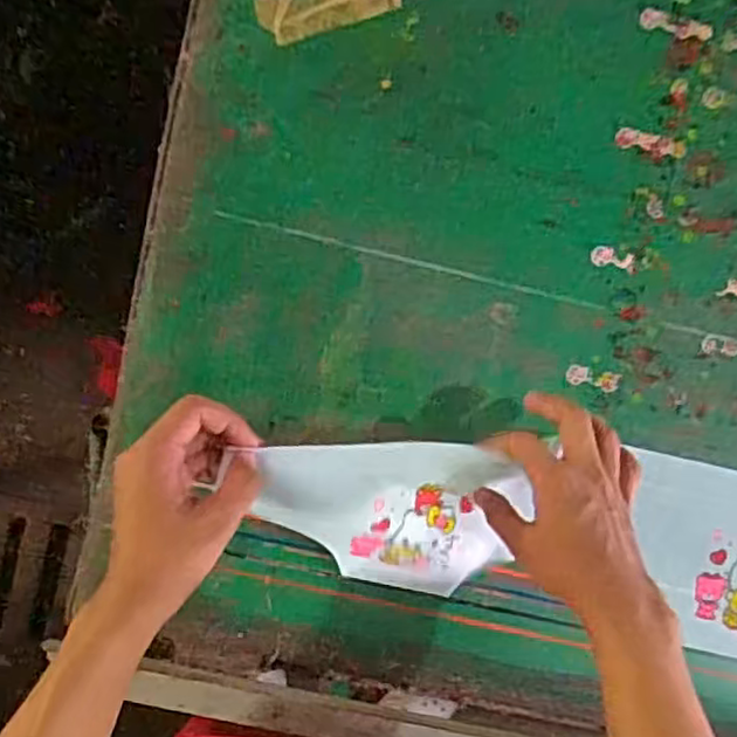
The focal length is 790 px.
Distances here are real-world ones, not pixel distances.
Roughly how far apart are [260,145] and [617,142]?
0.303 m

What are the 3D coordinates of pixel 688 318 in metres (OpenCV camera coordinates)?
(0.270, -0.030, 0.708)

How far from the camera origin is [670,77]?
2.518 feet

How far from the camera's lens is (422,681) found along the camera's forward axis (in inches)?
24.48

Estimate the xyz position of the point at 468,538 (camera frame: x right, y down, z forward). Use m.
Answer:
(0.078, 0.138, 0.604)

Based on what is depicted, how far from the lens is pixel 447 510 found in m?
0.590

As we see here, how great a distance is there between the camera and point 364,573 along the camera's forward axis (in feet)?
1.993

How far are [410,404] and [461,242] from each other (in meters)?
0.139

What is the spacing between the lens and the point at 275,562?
61.7 centimetres

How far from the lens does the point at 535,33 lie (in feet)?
2.452

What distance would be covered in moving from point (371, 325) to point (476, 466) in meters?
0.155

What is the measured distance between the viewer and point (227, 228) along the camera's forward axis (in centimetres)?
68.5

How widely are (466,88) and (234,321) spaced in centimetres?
27.0

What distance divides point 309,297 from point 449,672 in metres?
0.332

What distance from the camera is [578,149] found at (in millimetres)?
737

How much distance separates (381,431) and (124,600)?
0.270 metres

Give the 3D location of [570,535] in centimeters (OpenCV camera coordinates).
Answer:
(13.6, 11.7, 52.4)

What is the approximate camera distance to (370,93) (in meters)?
0.720
